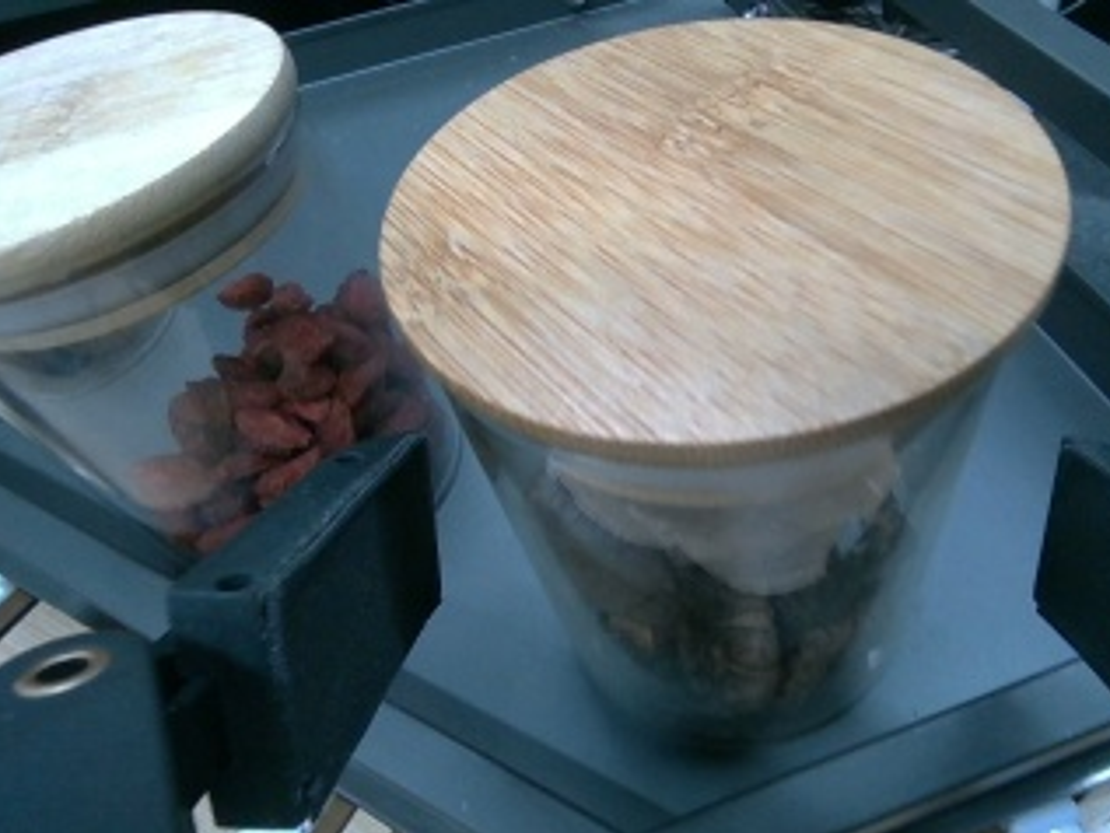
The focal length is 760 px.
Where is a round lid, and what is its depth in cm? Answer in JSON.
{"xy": [726, 232], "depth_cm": 7.4}
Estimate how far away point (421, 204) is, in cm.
8.1
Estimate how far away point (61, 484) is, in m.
0.18
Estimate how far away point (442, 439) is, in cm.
16.3
